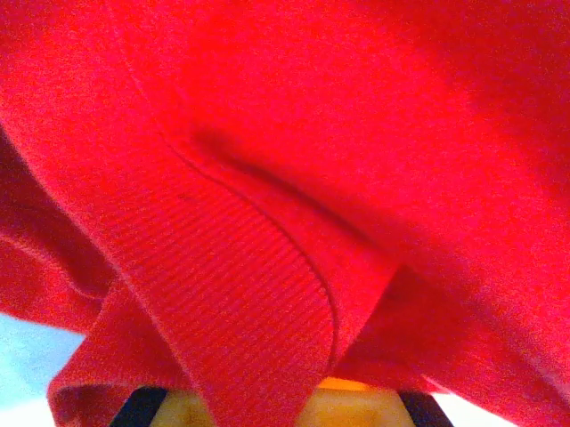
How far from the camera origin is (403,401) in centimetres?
5.8

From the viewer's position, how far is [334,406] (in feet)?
0.195

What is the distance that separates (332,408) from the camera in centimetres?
5.9

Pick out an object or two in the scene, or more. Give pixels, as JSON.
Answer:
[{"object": "ribbed band", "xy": [223, 284]}]

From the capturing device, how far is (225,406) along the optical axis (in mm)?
59

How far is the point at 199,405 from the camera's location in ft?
0.195

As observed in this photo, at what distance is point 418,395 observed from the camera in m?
0.060

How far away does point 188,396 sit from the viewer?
0.059 metres

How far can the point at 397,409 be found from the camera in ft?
0.183
